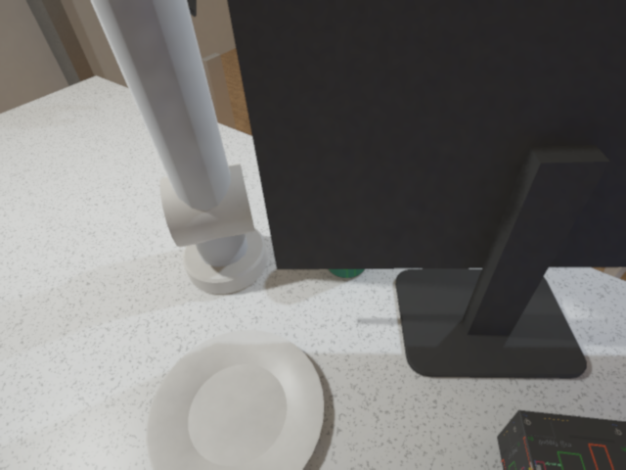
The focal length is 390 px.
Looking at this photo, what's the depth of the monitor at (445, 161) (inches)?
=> 13.9 in.
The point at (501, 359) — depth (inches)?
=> 19.1 in.
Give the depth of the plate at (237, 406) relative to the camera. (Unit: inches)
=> 18.4 in.
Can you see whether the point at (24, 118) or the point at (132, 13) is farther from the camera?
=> The point at (24, 118).
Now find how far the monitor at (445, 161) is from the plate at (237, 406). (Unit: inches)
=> 14.3 in.
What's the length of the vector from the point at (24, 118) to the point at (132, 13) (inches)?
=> 38.7 in.
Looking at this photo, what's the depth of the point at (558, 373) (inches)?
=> 18.4 in.
